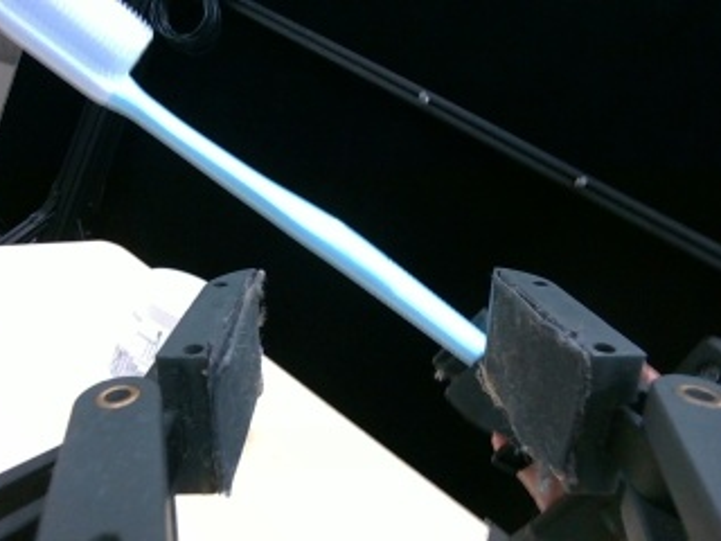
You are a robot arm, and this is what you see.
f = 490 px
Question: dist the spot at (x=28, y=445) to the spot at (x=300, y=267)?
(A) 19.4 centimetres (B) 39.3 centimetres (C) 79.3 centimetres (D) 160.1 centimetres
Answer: C

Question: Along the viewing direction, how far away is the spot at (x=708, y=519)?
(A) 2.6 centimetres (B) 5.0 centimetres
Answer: B

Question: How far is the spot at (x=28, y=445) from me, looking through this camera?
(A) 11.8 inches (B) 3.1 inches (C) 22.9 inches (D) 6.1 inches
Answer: A

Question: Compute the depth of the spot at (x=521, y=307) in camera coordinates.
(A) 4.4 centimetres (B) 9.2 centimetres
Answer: B

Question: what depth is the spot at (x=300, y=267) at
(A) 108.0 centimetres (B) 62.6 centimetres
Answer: A

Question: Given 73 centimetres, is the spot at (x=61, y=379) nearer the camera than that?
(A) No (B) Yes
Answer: B

